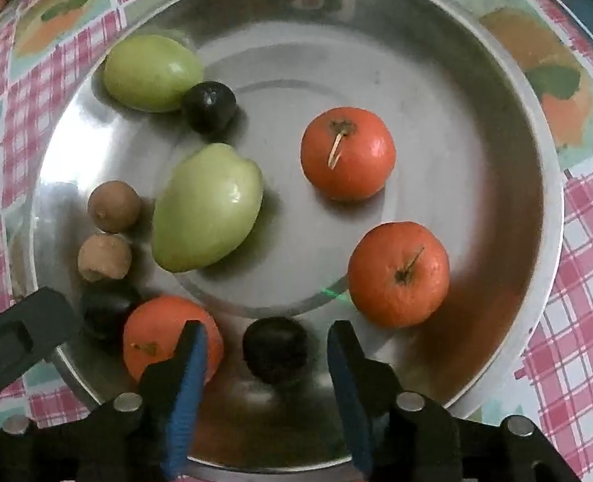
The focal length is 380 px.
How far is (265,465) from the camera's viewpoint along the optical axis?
11.1cm

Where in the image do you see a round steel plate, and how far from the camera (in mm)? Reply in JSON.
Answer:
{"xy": [481, 57], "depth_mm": 132}

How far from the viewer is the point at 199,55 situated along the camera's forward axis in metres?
0.188

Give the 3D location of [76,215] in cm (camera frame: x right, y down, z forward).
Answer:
(-11.4, -1.3, 17.3)

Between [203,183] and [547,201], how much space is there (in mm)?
123

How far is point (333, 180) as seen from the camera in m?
0.137

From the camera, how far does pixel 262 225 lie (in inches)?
6.49

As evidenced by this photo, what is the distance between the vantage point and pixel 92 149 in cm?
18.0

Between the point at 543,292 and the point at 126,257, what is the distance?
170 mm

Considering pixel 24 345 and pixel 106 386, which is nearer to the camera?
pixel 24 345

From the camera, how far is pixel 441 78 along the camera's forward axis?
0.500 ft

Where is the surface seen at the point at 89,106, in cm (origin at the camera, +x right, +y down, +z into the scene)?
(-11.1, -7.3, 17.4)

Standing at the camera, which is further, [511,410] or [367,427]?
[511,410]

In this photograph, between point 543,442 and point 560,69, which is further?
point 560,69

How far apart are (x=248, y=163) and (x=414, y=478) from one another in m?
0.119

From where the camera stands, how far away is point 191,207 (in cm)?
13.2

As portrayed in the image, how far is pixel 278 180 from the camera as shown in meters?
0.168

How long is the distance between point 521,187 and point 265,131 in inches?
4.61
